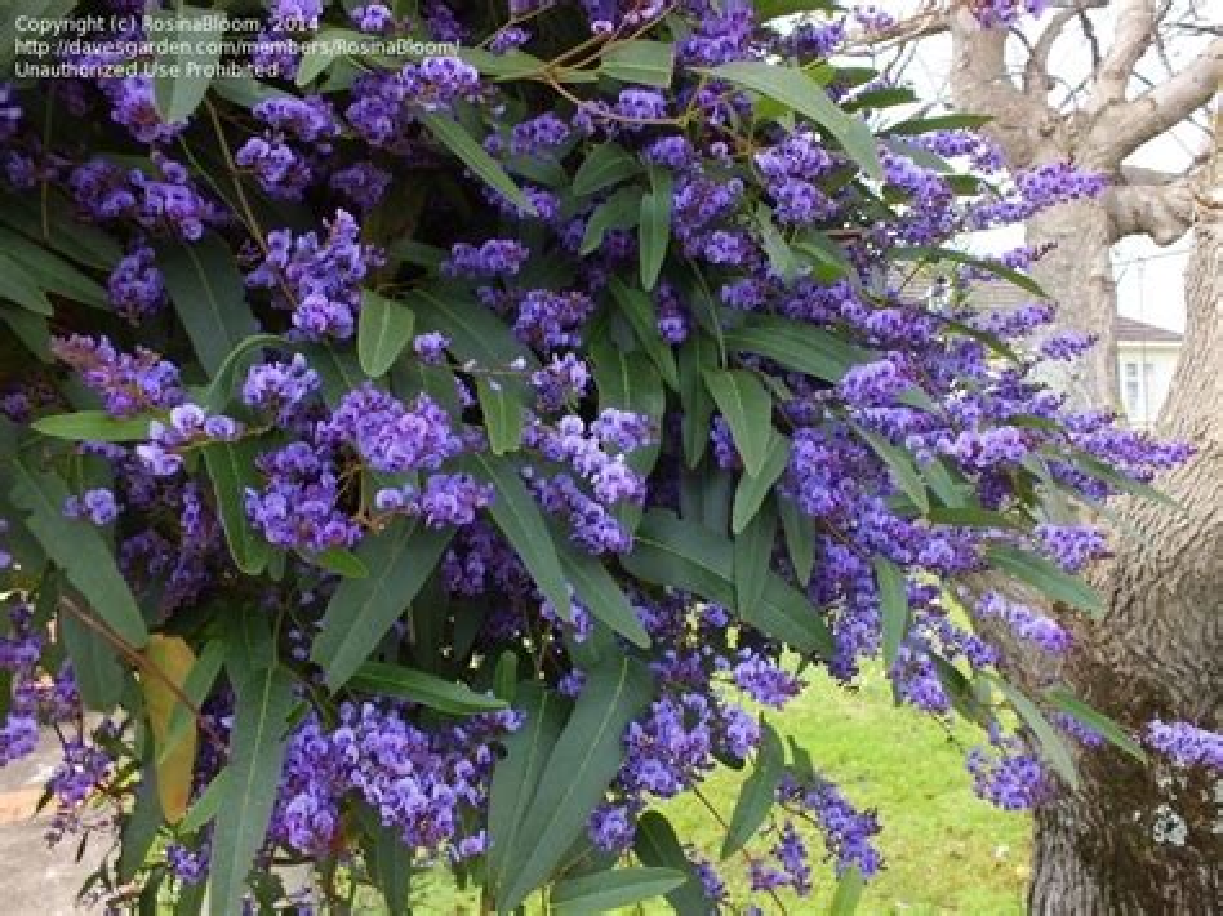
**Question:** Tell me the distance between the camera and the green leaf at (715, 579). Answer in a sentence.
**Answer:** It's roughly 859 mm from the lens.

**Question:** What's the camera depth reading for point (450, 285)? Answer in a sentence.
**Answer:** I'd estimate 880 mm.

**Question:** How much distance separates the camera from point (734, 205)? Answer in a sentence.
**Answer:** Its depth is about 907 mm.

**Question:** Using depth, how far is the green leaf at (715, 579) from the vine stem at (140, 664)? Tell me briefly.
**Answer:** ~265 mm

